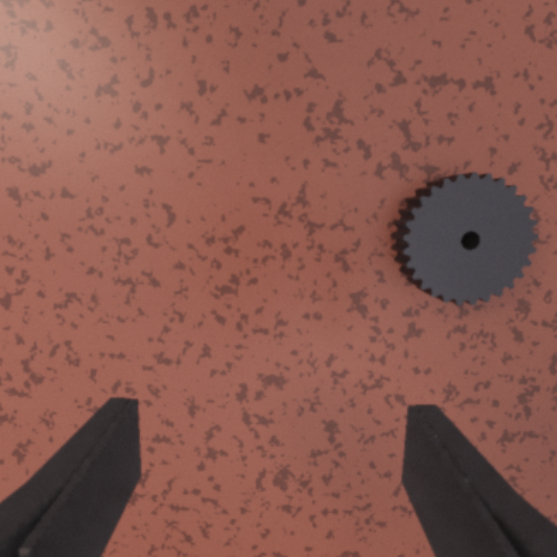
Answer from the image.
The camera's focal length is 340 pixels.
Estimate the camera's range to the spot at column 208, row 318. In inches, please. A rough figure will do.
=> 6 in, roughly.
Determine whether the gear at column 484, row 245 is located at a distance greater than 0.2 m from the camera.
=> Nope
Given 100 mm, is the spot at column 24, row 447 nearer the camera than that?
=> Nope
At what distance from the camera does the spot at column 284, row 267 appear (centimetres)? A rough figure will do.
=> It's 14 cm away.
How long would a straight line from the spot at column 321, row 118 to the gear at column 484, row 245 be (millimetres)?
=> Looks like 75 mm.
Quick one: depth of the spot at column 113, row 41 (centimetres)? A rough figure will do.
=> The depth is 12 cm.
